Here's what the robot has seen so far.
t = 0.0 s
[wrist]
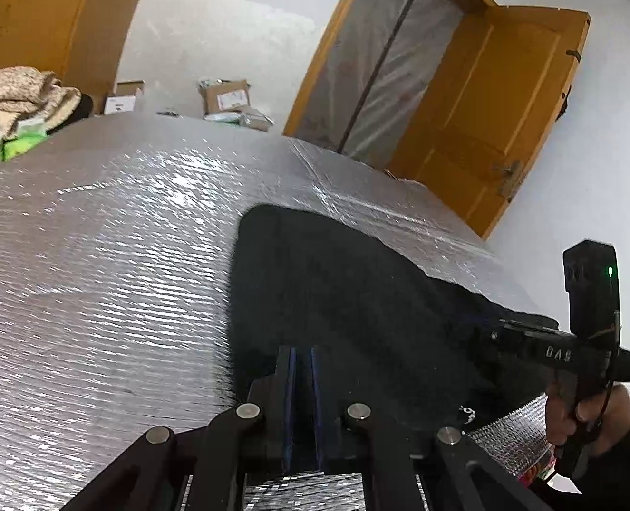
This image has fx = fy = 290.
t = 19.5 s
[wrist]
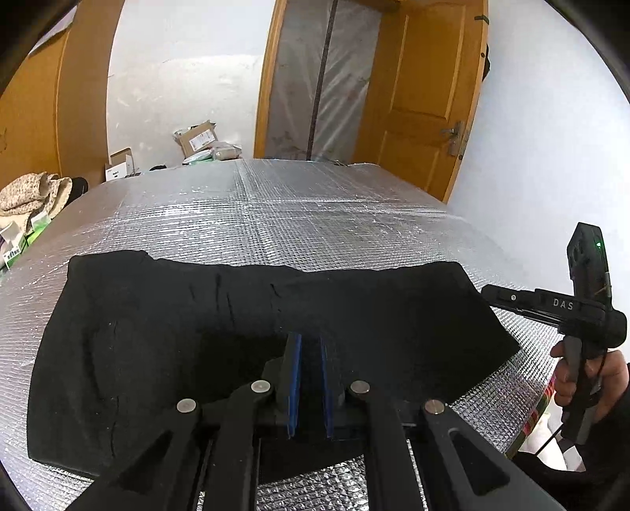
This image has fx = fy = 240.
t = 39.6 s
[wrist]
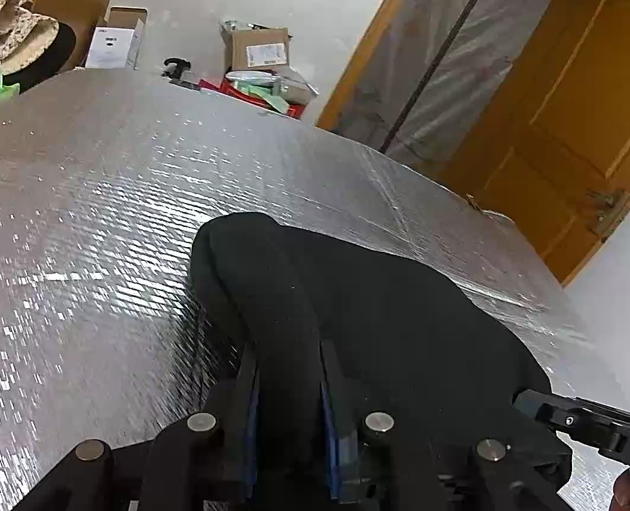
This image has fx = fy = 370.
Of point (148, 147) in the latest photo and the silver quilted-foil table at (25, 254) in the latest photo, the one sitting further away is point (148, 147) in the latest photo.
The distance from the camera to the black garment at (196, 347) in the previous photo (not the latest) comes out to 4.8 inches.
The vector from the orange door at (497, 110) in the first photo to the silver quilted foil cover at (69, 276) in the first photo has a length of 62.9 inches.
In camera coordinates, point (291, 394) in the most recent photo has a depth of 3.8 inches.
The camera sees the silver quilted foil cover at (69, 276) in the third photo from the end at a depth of 5.8 inches.
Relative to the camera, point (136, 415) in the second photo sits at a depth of 3.4 inches.
